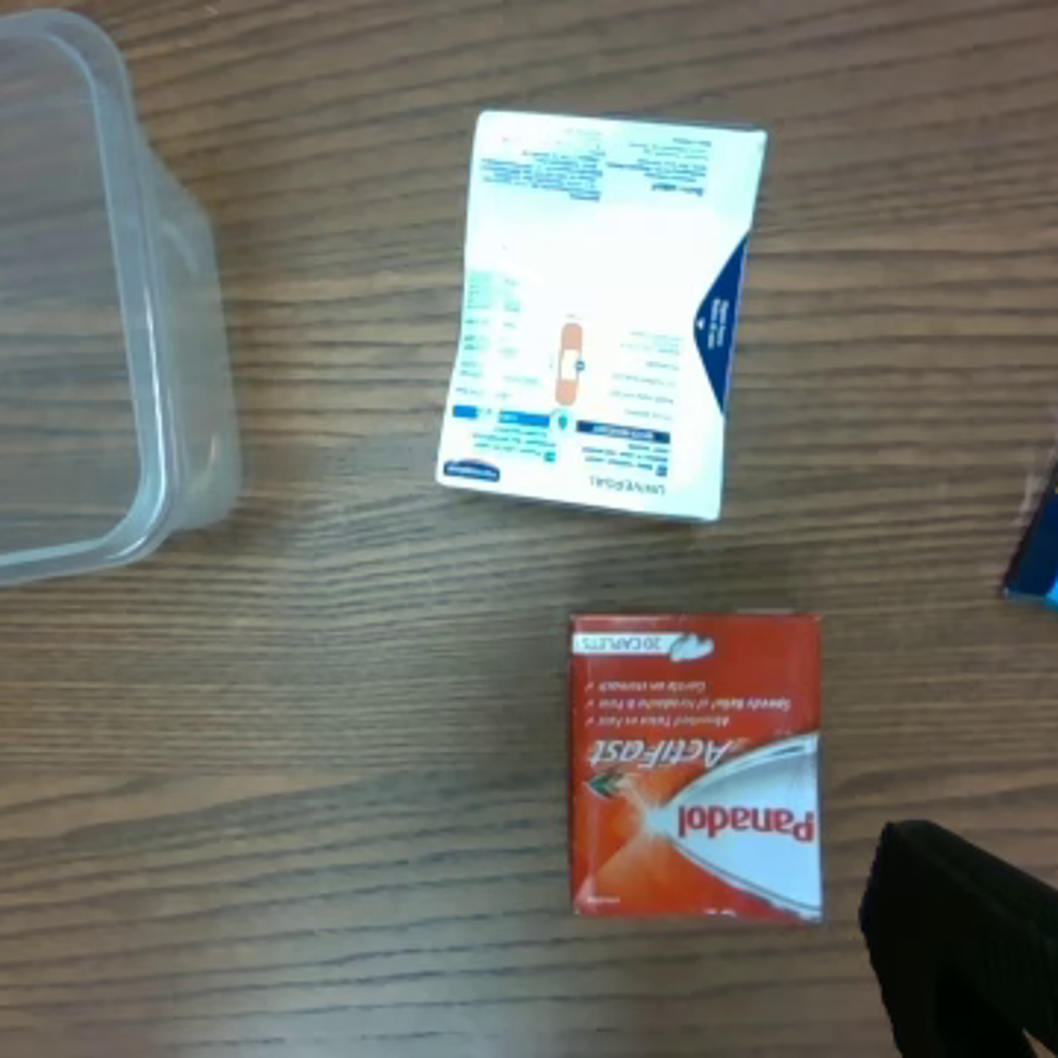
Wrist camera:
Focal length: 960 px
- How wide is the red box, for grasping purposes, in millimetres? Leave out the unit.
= 67
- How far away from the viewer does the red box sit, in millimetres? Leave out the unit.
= 271
